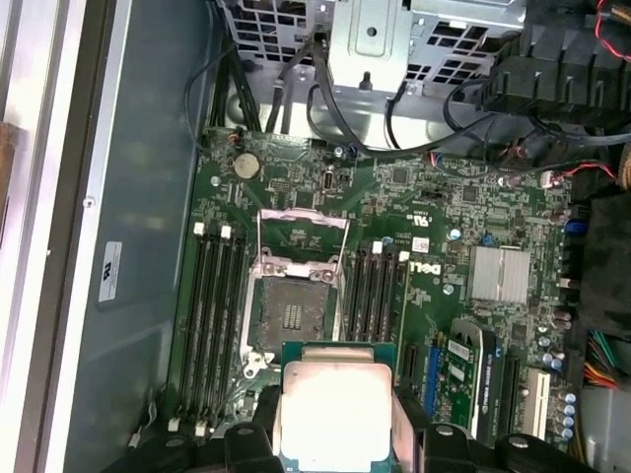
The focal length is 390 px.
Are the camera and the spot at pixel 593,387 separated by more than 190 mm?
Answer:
Yep.
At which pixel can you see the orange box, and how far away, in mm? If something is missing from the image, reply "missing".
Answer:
missing
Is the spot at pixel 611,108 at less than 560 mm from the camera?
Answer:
Yep.
